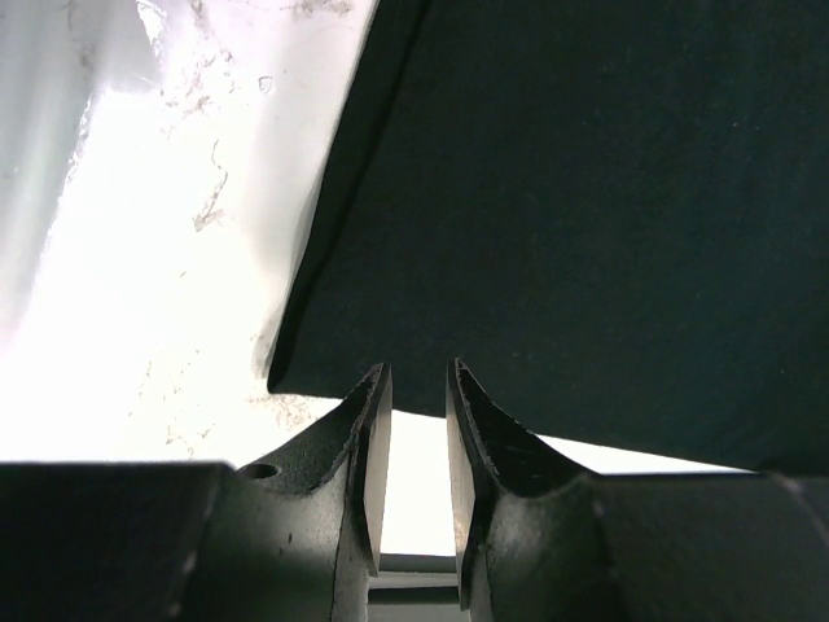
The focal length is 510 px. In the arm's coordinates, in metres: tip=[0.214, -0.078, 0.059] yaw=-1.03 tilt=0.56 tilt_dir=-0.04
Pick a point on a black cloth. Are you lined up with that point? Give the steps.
Black cloth: at (574, 201)
Where the gripper would land: (374, 310)
Gap right in the picture ~ 0.083 m
Gap up in the picture ~ 0.037 m
Picture right, in the arm's axes = (cos(yaw), sin(yaw)) = (cos(-1.03), sin(-1.03)) = (0.515, -0.857)
Picture up, in the arm's axes = (-sin(yaw), cos(yaw)) = (0.857, 0.515)
Move = gap right * picture right + gap up * picture up = 0.083 * (0.515, -0.857) + 0.037 * (0.857, 0.515) = (0.074, -0.052) m
Goal = tip + move = (0.214, -0.078) + (0.074, -0.052) = (0.288, -0.130) m
Length of the move = sqrt(0.074**2 + (-0.052)**2) = 0.090 m
Lined up (within 0.02 m)? 0.090 >= 0.02, so no
